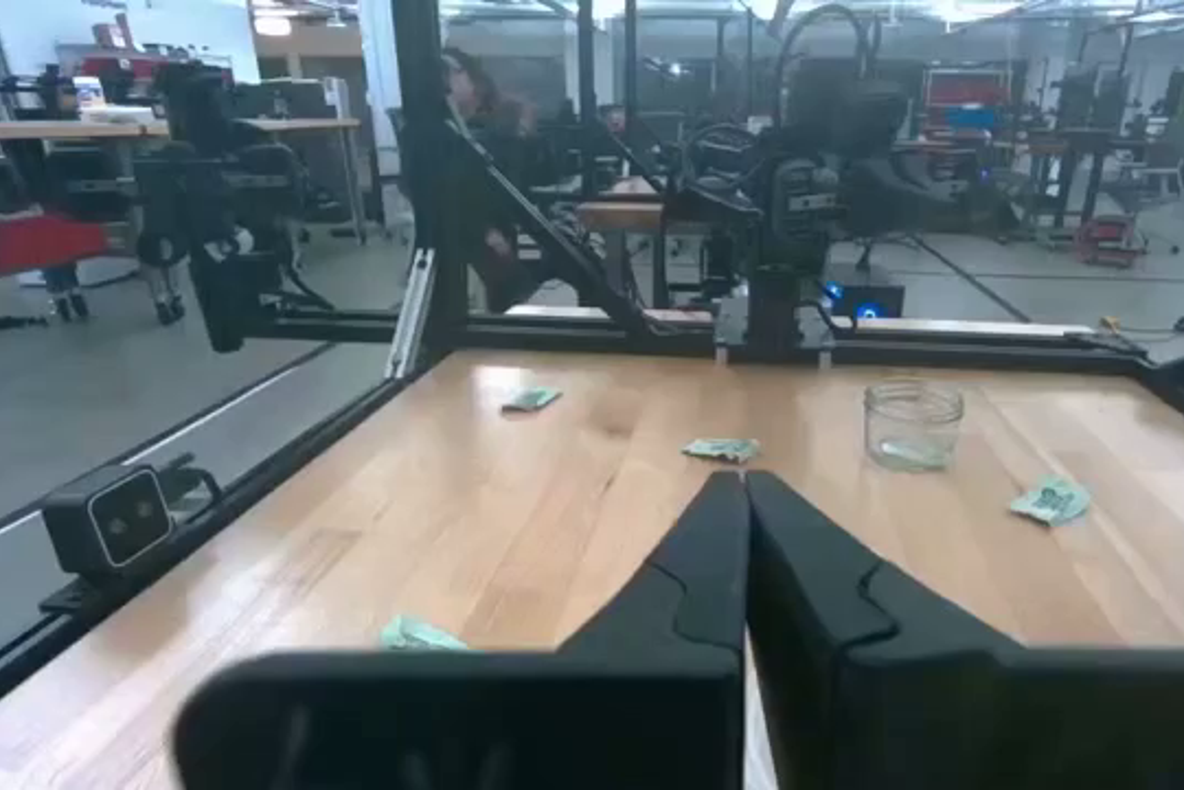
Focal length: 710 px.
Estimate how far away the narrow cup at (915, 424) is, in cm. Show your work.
Physical size ≈ 6.7 cm
Opposite edges: (864, 419), (958, 429)
Size in pixels = √((958 - 864)² + (429 - 419)²) = 95 px
Distance = focal length · physical size / size in pixels = 710 · 6.7 / 95 = 50.1 cm
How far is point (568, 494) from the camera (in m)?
0.486
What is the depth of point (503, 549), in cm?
42.5
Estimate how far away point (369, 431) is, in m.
0.581
